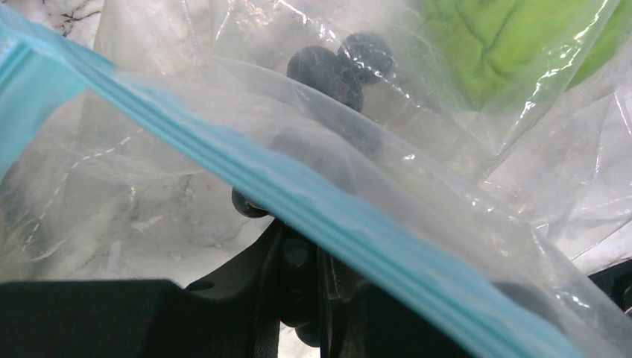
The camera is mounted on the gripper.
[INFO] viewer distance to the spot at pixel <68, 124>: 15.1 centimetres
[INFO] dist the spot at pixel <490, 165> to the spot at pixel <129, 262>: 21.8 centimetres
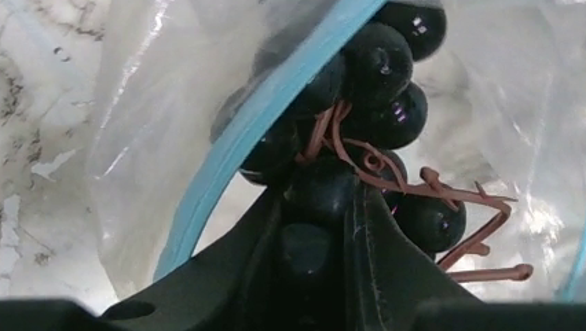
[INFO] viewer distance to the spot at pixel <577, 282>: 27.6 centimetres
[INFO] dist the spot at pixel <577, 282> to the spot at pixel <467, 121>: 10.4 centimetres
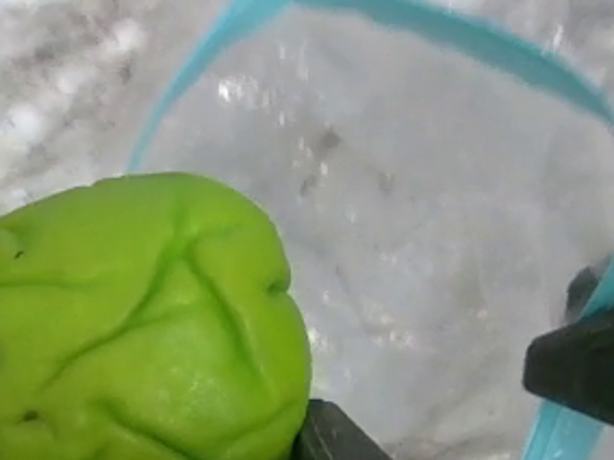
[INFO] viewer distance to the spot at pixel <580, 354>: 19.2 centimetres
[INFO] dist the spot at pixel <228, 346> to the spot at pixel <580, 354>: 9.4 centimetres
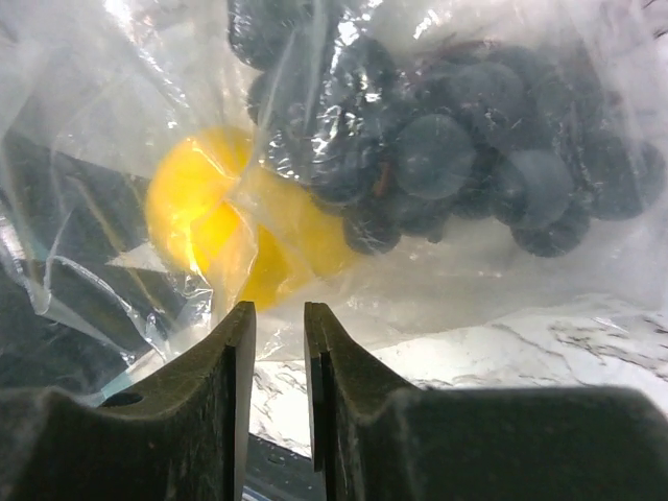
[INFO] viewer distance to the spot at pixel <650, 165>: 12.7 centimetres
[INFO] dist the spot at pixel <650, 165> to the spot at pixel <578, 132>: 2.0 centimetres
